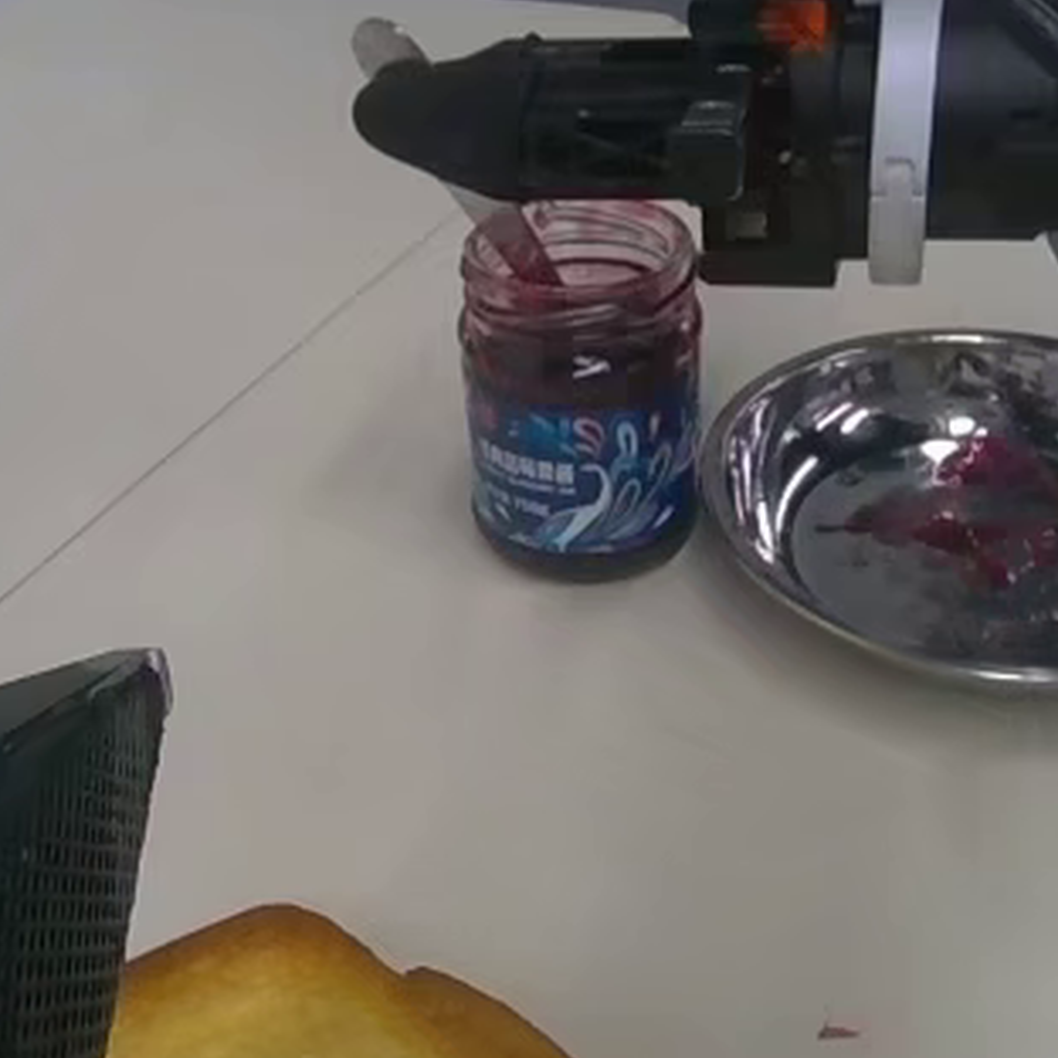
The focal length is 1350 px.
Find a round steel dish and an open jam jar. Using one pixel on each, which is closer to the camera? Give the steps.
Round steel dish: at (1025, 449), depth ≈ 34.3 cm
Open jam jar: at (584, 384), depth ≈ 28.9 cm
Compare the depths: 28.9 < 34.3
Answer: open jam jar
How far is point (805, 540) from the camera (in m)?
0.328
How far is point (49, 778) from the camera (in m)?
0.078
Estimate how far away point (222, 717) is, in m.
0.303
